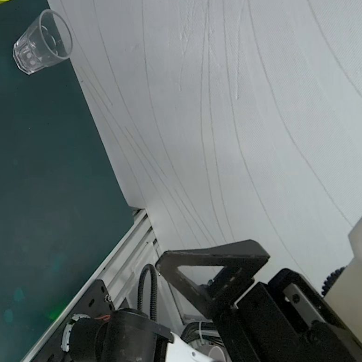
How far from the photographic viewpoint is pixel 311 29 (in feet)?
1.620

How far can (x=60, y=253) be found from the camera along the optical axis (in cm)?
44.1

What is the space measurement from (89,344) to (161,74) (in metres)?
0.417

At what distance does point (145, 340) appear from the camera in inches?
14.14

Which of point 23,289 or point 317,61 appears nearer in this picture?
point 23,289

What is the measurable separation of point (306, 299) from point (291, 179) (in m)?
0.362

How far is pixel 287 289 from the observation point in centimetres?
24.2

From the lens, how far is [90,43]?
577mm

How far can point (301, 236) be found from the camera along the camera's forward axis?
60.9cm

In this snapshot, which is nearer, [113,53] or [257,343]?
[257,343]

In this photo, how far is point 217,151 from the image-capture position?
1.937 feet

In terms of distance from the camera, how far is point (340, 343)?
0.666 ft

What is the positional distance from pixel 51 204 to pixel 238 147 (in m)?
0.316

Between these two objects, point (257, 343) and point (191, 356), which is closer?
point (257, 343)

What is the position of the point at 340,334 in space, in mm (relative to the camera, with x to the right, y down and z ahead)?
(82, 80, 208)

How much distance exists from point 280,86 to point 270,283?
343 millimetres

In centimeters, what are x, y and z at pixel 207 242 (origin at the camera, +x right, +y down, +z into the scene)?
(4.5, 11.5, 67.3)

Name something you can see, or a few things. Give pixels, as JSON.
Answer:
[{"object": "clear glass", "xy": [43, 43]}]
